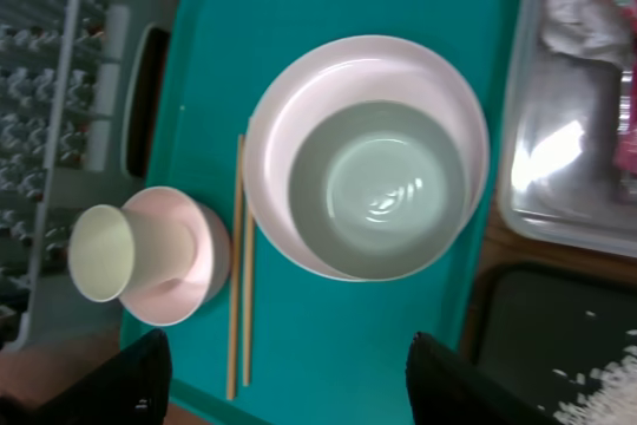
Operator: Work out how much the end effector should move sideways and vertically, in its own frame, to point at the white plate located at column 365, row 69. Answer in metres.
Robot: Right by 0.059 metres; up by 0.048 metres
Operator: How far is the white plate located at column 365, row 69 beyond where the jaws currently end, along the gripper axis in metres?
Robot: Approx. 0.247 metres
